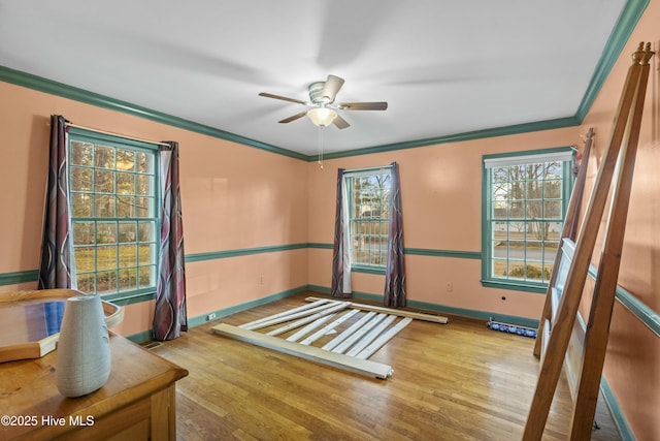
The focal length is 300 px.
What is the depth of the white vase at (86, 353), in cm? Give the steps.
Edge pixels: (82, 295), (81, 396)
Actual span: about 28.9 cm
Span in the image = sqrt((82 - 81)^2 + (396 - 295)^2) = 101 px
Distance = focal length * actual span / span in the image = 300 * 28.9 / 101 = 85.8 cm
